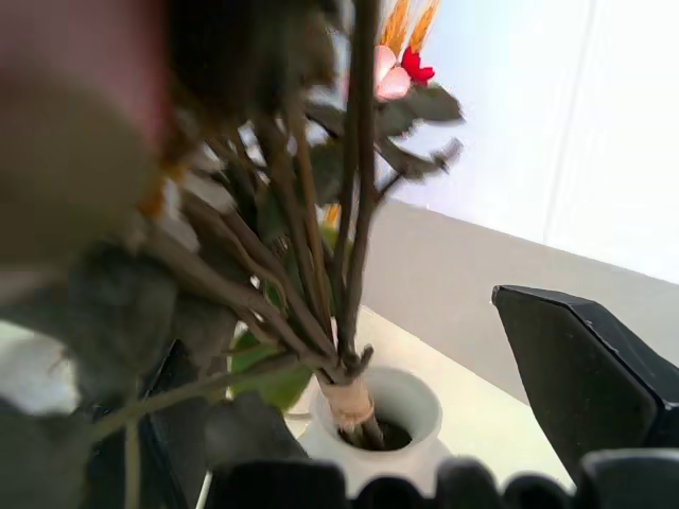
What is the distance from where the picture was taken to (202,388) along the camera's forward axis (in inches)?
2.68

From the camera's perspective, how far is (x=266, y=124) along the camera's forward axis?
0.227ft

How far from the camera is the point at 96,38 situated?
0.062 metres

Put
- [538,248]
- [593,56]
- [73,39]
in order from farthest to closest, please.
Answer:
[538,248] > [593,56] > [73,39]

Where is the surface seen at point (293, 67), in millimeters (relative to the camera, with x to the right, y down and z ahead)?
(-7, -30, 68)

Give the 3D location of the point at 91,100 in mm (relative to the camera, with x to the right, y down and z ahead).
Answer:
(-37, -23, 63)

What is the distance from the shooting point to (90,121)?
6.1cm

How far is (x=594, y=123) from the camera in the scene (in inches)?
22.12

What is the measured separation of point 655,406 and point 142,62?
0.090 metres

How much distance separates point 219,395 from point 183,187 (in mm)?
37

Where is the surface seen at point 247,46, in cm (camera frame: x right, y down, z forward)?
(-1.3, -3.2, 6.3)

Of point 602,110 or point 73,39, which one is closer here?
point 73,39

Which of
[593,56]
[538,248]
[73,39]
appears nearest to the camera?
[73,39]

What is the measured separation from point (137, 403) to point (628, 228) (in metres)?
0.656

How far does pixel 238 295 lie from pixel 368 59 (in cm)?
5.2

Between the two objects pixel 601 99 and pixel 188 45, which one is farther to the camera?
pixel 601 99

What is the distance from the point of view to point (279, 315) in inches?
3.17

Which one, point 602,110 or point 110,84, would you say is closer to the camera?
point 110,84

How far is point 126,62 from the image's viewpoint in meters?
0.061

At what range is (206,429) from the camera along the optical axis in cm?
6.6

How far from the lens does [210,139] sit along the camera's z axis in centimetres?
7.3
